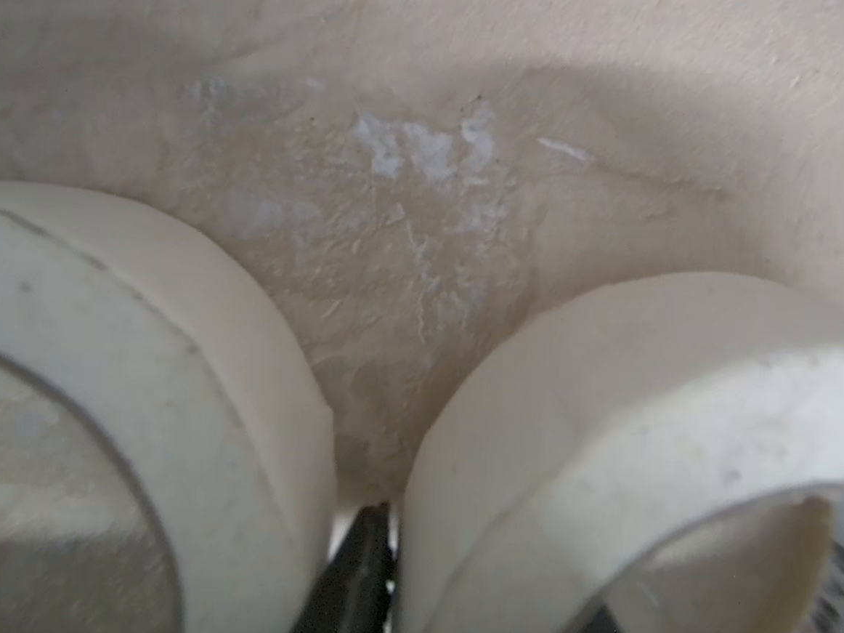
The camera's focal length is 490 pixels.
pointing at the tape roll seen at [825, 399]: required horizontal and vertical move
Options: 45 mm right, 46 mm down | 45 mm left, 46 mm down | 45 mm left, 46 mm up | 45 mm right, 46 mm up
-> 45 mm right, 46 mm up
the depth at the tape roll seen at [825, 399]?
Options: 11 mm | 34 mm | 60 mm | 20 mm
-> 60 mm
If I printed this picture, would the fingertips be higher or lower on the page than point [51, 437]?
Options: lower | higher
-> lower
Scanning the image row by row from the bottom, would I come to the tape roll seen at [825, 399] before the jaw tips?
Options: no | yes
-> no
